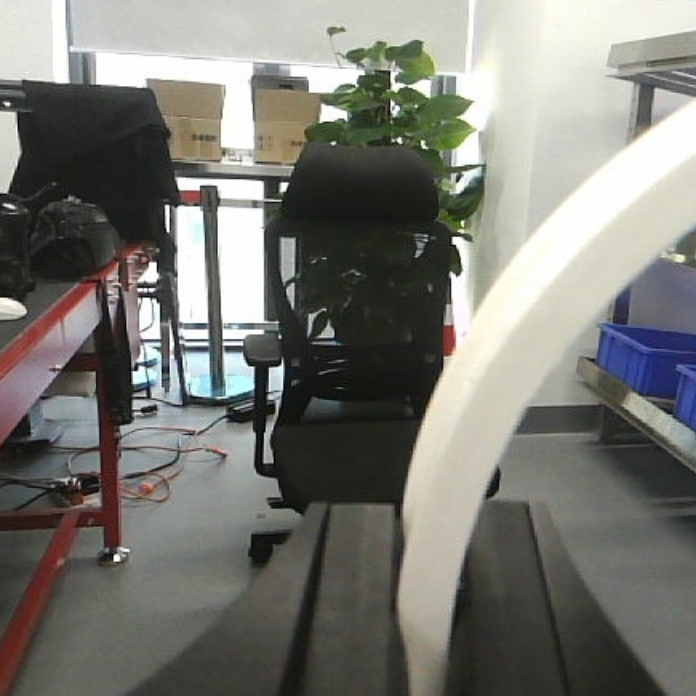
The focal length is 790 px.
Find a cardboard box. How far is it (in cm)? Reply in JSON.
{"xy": [191, 104], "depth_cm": 288.2}
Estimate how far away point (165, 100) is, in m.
2.859
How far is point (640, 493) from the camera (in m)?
2.512
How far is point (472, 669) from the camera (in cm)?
7.3
